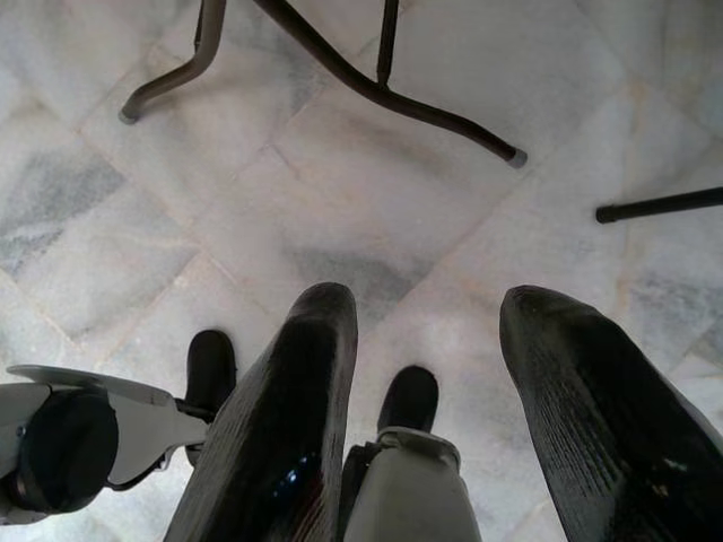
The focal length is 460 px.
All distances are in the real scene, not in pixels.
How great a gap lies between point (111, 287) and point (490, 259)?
0.574 m

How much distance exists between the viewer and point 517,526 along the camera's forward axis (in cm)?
60.9

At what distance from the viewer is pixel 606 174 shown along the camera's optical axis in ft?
2.145

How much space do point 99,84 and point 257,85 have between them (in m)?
0.273

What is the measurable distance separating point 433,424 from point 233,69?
622 millimetres

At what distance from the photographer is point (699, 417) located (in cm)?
6.2

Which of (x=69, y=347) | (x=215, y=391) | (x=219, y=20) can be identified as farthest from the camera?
(x=69, y=347)

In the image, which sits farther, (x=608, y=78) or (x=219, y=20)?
(x=608, y=78)

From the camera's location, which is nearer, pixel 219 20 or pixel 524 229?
pixel 219 20

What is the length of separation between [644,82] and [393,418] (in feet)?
1.984

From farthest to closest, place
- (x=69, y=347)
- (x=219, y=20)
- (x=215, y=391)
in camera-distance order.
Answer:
(x=69, y=347), (x=215, y=391), (x=219, y=20)

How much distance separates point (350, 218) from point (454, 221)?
152 millimetres

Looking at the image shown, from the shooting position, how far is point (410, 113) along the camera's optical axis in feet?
1.863

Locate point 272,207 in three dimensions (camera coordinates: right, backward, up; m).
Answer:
(-0.132, -0.692, 0.092)

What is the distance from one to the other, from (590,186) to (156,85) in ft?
2.024

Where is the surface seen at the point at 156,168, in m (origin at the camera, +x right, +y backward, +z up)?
(-0.323, -0.722, 0.158)

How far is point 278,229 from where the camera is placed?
68.7 centimetres

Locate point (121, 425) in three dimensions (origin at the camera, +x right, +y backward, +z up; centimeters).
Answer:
(-20.2, -38.6, -13.3)

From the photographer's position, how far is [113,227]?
717 mm

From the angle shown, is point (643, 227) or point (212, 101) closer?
point (643, 227)

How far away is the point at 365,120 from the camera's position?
2.277 feet

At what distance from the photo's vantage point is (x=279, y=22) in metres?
0.439

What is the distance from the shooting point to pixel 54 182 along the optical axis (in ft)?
2.429
